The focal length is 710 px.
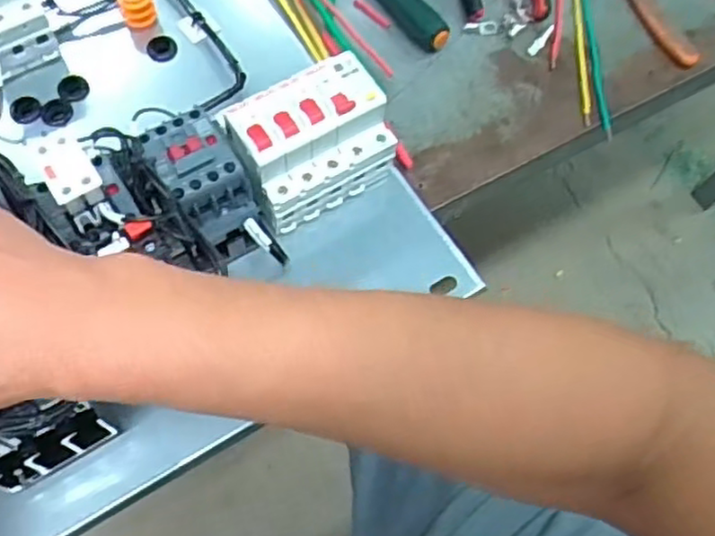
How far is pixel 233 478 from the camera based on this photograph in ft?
3.298

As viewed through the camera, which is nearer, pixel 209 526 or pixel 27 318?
pixel 27 318

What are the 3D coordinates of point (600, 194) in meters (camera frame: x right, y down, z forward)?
(0.418, -0.125, 1.248)

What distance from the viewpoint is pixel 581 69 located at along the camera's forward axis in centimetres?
55.5

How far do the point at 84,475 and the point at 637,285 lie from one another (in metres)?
1.005

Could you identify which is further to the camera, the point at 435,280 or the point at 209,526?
the point at 209,526

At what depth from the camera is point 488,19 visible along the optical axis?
566 mm

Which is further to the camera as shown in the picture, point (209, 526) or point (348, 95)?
point (209, 526)

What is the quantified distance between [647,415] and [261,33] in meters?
0.393

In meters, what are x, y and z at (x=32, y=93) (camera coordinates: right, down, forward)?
(-0.231, -0.123, 0.496)

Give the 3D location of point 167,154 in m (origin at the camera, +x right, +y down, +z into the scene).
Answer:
(-0.106, -0.063, 0.392)

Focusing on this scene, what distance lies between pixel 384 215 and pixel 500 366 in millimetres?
227

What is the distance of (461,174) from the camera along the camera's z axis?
511 mm

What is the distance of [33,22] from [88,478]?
1.003 feet

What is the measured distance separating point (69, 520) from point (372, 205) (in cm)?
27.3

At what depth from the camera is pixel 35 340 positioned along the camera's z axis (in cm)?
24.7

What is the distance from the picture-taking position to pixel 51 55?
50.5 centimetres

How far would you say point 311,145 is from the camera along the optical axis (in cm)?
42.9

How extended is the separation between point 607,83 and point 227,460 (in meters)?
0.724

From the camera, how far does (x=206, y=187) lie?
391 mm

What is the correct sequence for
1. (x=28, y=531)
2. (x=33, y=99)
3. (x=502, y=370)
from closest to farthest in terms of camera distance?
(x=502, y=370) → (x=28, y=531) → (x=33, y=99)

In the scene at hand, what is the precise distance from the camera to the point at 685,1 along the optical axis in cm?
57.9

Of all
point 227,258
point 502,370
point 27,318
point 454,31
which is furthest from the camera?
point 454,31
